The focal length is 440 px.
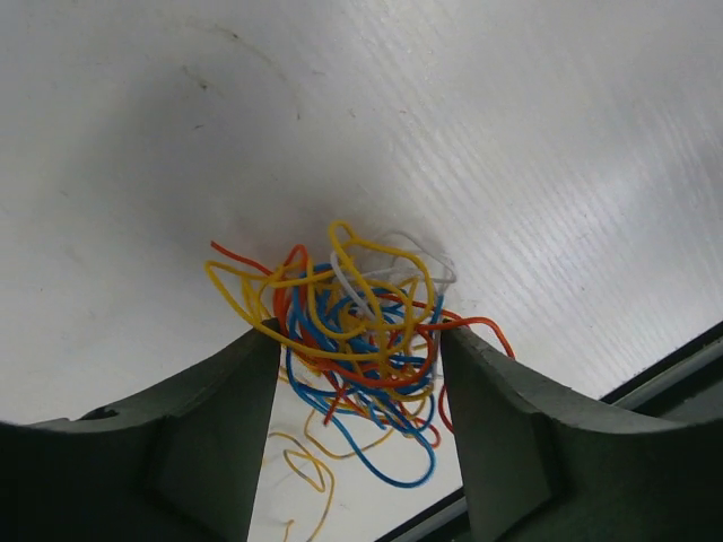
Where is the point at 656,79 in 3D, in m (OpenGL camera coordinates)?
(0.099, 0.067, -0.148)

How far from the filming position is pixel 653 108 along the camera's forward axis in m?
0.153

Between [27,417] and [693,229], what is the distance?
0.293 meters

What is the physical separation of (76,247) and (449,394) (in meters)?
0.135

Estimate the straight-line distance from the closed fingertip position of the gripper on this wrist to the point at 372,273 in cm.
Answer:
2.7

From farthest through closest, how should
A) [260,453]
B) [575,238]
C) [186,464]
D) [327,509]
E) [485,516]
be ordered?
1. [327,509]
2. [575,238]
3. [260,453]
4. [485,516]
5. [186,464]

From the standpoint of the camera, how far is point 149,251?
15.7 cm

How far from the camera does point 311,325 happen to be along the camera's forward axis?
146mm

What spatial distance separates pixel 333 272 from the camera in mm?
148

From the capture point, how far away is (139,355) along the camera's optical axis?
0.590 feet

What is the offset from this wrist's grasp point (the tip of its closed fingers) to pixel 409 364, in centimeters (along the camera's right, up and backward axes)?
(1.7, -1.2, -0.1)

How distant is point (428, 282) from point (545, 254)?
0.052 meters

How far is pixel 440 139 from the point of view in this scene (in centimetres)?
14.9

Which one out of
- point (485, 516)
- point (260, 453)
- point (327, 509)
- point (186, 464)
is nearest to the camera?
point (186, 464)

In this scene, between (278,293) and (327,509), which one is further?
(327,509)

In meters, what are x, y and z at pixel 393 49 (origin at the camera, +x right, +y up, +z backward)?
(0.009, 0.069, -0.133)

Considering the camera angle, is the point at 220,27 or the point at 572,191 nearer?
the point at 220,27

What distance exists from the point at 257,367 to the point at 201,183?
0.068 metres

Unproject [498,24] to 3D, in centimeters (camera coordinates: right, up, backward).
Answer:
(4.1, 7.7, -13.3)

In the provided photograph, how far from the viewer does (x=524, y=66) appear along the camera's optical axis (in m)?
0.140

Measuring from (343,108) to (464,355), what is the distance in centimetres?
8.5

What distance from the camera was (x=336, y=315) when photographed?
0.149 meters

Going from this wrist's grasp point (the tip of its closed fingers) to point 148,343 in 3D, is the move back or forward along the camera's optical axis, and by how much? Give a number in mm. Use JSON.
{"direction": "forward", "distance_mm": 28}

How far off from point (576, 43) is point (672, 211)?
3.26 inches

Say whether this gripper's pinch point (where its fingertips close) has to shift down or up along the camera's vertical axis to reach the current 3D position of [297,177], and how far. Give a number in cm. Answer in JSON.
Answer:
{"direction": "up", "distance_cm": 5.1}

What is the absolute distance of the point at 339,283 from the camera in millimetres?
150

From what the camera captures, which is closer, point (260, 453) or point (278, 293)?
point (260, 453)
